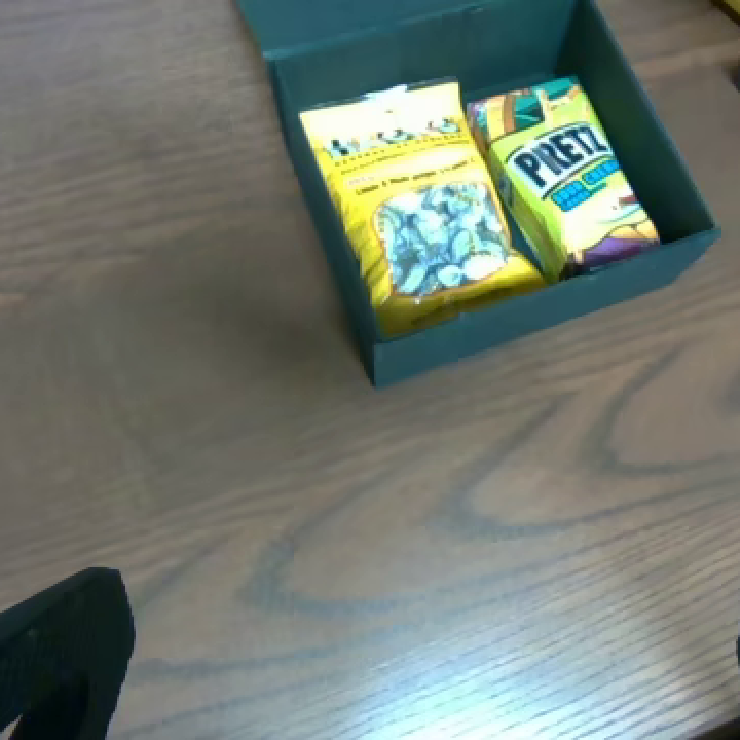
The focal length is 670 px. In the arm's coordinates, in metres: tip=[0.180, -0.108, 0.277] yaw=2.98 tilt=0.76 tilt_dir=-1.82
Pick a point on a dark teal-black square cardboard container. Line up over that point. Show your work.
Dark teal-black square cardboard container: pixel (346, 48)
Where the gripper would land: (385, 586)
Offset right in the image ≈ -0.031 m
Offset up in the image ≈ 0.296 m
Image right, in the arm's axes = (cos(yaw), sin(yaw)) = (cos(2.98), sin(2.98)) = (-0.987, 0.161)
Image up, in the arm's axes = (-sin(yaw), cos(yaw)) = (-0.161, -0.987)
Move = offset right × image right + offset up × image up = -0.031 × (-0.987, 0.161) + 0.296 × (-0.161, -0.987) = (-0.017, -0.297) m
New position = tip + move = (0.180, -0.108) + (-0.017, -0.297) = (0.163, -0.405) m
Distance to move = √((-0.017)² + (-0.297)²) = 0.297 m
Lined up before the move (within 0.02 m)? 0.297 ≥ 0.02, so no
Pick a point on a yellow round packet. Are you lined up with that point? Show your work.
Yellow round packet: pixel (399, 163)
Where the gripper would land: (385, 586)
Offset right in the image ≈ 0.002 m
Offset up in the image ≈ 0.247 m
Image right, in the arm's axes = (cos(yaw), sin(yaw)) = (cos(2.98), sin(2.98)) = (-0.987, 0.161)
Image up, in the arm's axes = (-sin(yaw), cos(yaw)) = (-0.161, -0.987)
Move = offset right × image right + offset up × image up = 0.002 × (-0.987, 0.161) + 0.247 × (-0.161, -0.987) = (-0.042, -0.243) m
New position = tip + move = (0.180, -0.108) + (-0.042, -0.243) = (0.138, -0.351) m
Distance to move = √((-0.042)² + (-0.243)²) = 0.247 m
Lined up (within 0.02 m)? 0.247 ≥ 0.02, so no
